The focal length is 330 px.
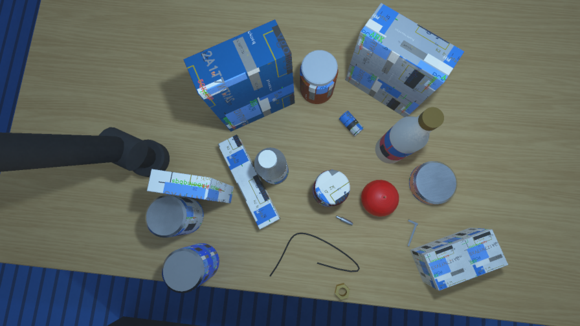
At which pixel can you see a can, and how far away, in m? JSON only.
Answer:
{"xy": [189, 267], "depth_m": 0.555}

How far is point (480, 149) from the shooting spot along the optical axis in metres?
0.677

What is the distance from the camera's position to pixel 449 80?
70.2cm

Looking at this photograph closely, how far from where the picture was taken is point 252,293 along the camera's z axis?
129.6cm

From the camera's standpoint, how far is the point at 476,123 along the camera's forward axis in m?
0.686

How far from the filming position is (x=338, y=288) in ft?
2.074

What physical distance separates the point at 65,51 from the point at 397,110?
2.478ft

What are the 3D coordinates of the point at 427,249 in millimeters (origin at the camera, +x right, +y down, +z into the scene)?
(254, 160, 603)

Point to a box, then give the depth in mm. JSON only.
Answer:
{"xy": [245, 76], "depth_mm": 491}

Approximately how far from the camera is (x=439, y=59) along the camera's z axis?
510 millimetres

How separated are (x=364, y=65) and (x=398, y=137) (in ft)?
0.529

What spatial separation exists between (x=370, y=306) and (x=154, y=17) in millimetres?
1209

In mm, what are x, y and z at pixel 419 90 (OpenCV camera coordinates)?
(225, -126, 568)

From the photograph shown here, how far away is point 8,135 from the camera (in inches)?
14.33

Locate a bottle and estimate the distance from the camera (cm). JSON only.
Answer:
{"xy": [408, 136], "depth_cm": 51.7}

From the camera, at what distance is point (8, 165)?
35.9 centimetres

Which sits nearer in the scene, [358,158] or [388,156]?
[388,156]

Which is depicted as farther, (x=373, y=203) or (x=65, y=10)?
(x=65, y=10)

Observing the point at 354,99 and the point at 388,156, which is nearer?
the point at 388,156

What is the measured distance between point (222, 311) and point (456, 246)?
3.316 feet
